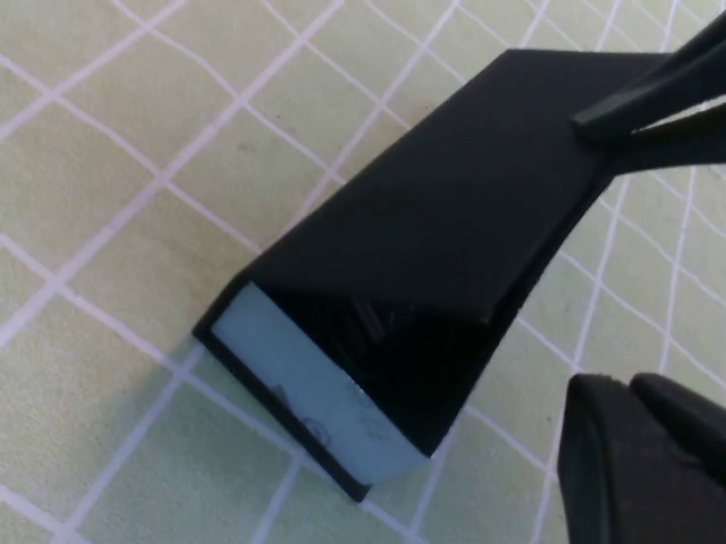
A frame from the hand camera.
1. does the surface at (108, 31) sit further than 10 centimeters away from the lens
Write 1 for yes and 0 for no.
1
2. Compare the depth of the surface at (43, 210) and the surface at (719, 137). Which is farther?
The surface at (43, 210)
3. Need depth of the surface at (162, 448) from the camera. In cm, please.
Around 17.3 centimeters
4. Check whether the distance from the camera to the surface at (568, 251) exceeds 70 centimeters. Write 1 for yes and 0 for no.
0
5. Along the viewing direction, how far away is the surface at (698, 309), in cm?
Around 32.3 centimeters
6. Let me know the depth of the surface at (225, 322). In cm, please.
Around 17.9 centimeters
